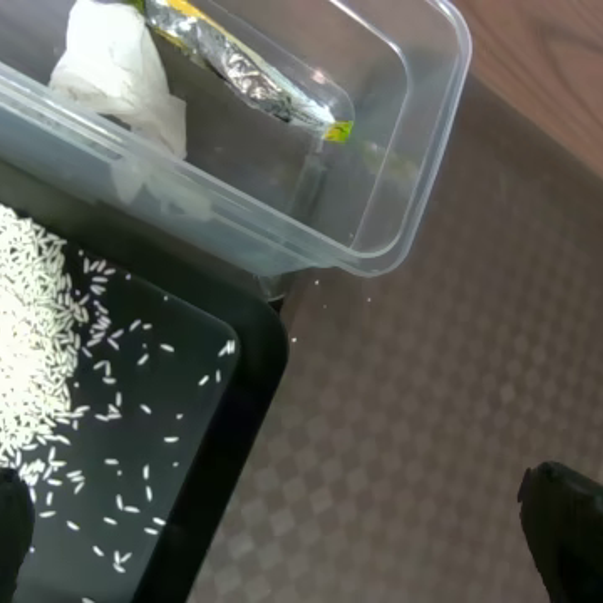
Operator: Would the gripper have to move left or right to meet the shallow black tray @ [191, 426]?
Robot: left
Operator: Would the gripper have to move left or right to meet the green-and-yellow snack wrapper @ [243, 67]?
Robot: left
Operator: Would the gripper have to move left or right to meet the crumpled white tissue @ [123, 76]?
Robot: left
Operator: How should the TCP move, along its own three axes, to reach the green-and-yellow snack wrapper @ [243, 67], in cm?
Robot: 1.3 cm left, 5.9 cm up, 20.9 cm forward
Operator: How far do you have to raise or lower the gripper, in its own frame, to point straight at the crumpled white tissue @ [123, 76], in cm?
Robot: 5.6 cm up
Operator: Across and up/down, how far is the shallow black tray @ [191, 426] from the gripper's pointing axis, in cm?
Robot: 4.0 cm left, 10.5 cm down
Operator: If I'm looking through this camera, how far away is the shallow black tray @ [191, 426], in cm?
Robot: 27.6 cm
